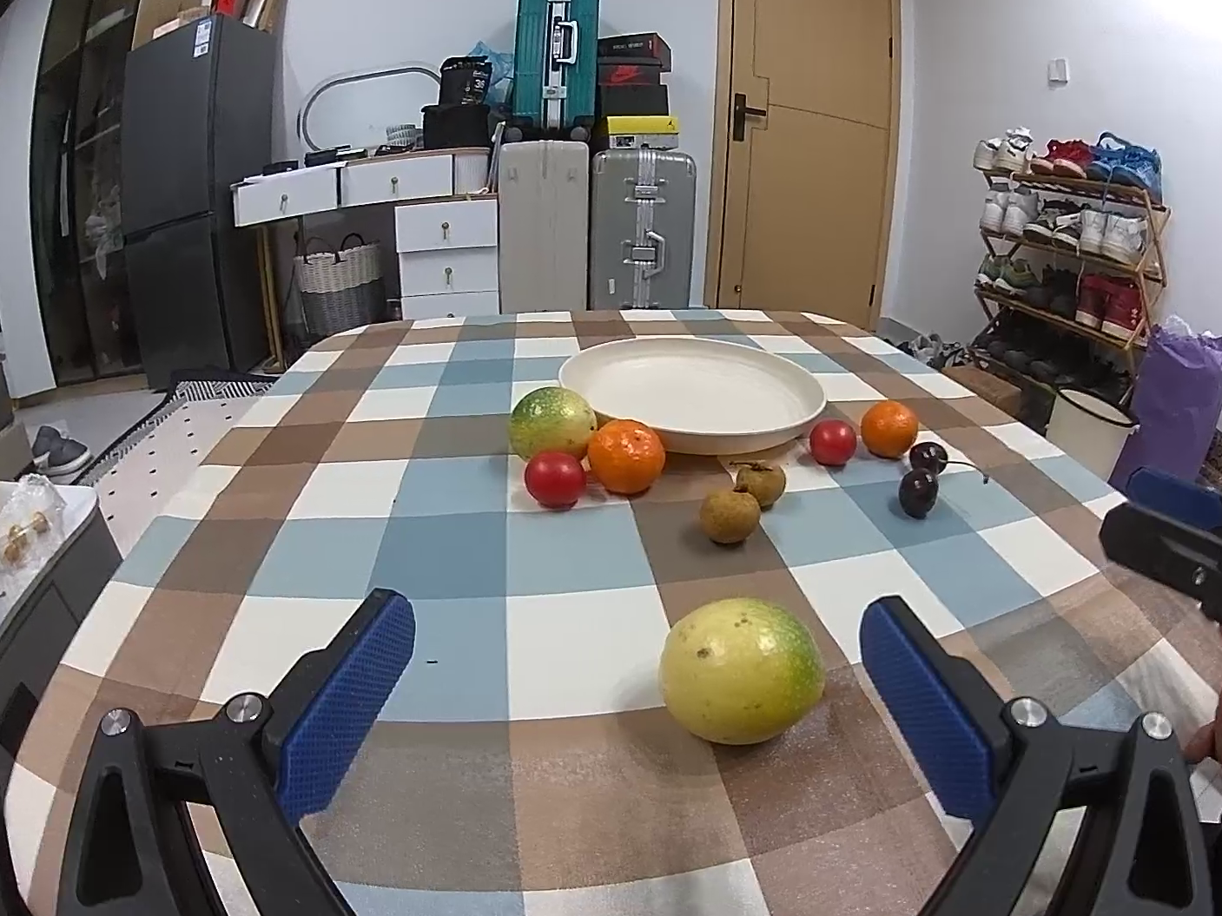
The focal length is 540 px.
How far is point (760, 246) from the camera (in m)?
2.270
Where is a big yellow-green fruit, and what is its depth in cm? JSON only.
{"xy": [738, 665], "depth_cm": 14.1}
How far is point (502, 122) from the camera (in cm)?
151.3
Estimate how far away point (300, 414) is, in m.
0.378
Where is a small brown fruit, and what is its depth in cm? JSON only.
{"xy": [729, 517], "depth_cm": 24.8}
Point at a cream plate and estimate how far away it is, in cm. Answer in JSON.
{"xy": [715, 399], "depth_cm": 41.6}
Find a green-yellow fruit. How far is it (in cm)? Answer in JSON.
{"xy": [551, 418], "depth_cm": 29.2}
